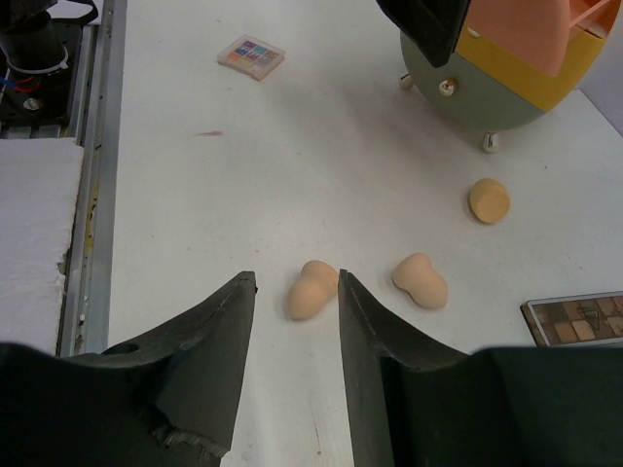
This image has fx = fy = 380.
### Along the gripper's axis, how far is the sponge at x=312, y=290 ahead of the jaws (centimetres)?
9.2 cm

